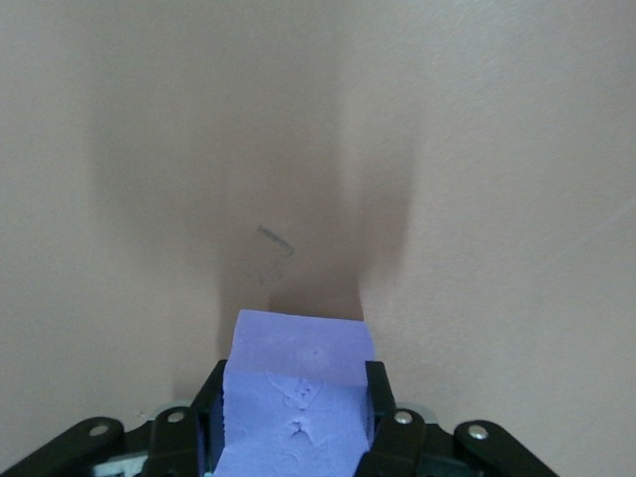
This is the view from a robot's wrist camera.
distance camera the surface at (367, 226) ~19 cm.
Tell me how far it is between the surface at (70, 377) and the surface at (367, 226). ~17 cm.
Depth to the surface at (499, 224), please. ~18 cm.
